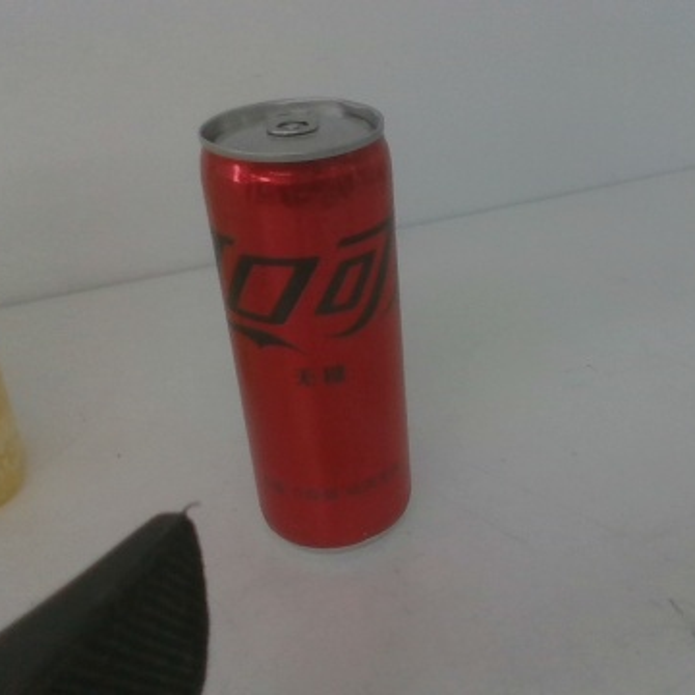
How far is it from the fingertips to the can?
A) 15.1 centimetres
B) 7.6 centimetres
C) 30.0 centimetres
D) 3.8 centimetres
A
